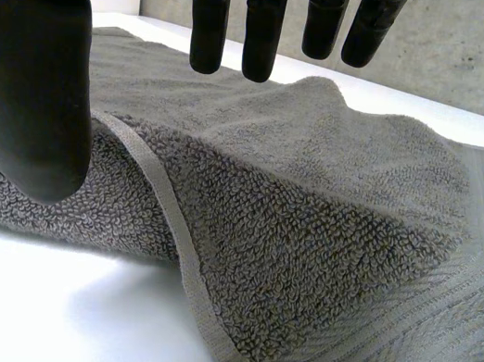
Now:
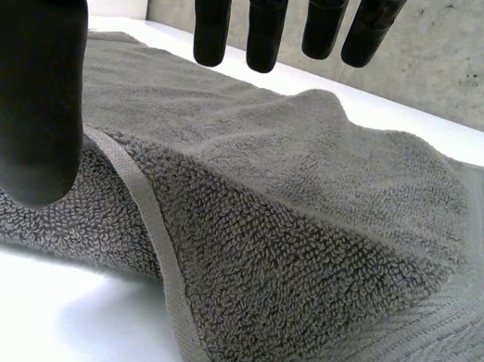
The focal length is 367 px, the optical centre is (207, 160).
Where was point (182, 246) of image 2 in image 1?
[195, 225]
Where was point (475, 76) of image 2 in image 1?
[470, 59]
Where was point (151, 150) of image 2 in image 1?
[161, 132]
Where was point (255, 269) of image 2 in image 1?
[267, 246]
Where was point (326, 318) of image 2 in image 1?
[339, 290]
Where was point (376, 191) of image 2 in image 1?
[379, 172]
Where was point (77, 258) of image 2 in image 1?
[89, 244]
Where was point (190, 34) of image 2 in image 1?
[185, 29]
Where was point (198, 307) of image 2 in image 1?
[213, 284]
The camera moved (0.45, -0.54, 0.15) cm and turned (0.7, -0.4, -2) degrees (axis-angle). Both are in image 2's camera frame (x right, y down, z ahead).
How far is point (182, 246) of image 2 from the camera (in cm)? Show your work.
Match in image 1: (195, 225)
Lens distortion: small
Without the rotation = (195, 225) rotated by (-0.7, 0.4, 2) degrees = (195, 229)
Parallax in y = 229 - 246 = -17 px
Pixels from centre = 229 - 160 = 69 px
Depth = (focal length * move down - pixels from centre * move ahead) / parallax = (367 * (-0.54) - 69 * 0.15) / (-17) = (-198.18 - 10.35) / (-17) = -208.53 / (-17) = 12.3 cm
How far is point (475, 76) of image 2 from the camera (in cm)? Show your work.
Match in image 1: (470, 59)
Lens distortion: small
Without the rotation = (470, 59) rotated by (-0.7, 0.4, 2) degrees = (476, 73)
Parallax in y = 73 - 76 = -3 px, too small to triangulate
Estimated depth: about 57.6 cm
